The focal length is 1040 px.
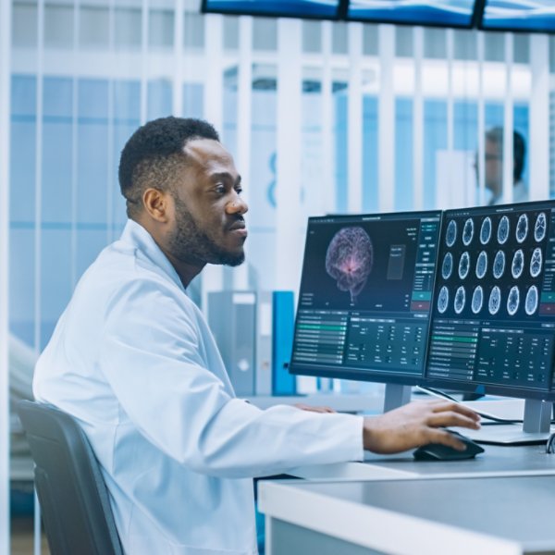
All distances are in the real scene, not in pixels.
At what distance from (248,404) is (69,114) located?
253 centimetres

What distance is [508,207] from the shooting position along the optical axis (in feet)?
6.84

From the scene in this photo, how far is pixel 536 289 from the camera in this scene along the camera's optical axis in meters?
2.00

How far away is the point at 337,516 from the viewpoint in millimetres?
1396

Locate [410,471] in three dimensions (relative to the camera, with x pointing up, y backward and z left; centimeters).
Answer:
(-31, -165, -21)

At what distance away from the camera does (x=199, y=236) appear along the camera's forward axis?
6.77 feet

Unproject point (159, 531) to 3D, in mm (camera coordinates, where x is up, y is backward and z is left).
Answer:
(-413, -1698, 192)

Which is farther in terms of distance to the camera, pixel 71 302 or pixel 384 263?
pixel 384 263

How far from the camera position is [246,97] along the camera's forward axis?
4082 millimetres

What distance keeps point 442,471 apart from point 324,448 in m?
0.20

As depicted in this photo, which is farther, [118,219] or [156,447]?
[118,219]

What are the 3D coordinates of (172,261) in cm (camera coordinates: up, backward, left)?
(3, -205, 21)

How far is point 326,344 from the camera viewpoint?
7.73 feet

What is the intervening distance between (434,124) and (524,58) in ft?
1.59

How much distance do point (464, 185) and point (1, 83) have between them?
188 centimetres

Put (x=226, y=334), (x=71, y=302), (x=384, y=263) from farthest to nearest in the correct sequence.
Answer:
(x=226, y=334)
(x=384, y=263)
(x=71, y=302)

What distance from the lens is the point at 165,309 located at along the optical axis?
5.66 feet

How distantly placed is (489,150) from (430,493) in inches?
120

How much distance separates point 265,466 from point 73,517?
300 mm

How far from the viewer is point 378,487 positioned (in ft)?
5.01

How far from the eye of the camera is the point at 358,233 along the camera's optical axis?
2.37 metres

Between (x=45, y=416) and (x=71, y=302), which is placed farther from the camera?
(x=71, y=302)

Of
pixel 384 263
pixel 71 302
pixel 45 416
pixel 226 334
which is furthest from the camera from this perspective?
pixel 226 334
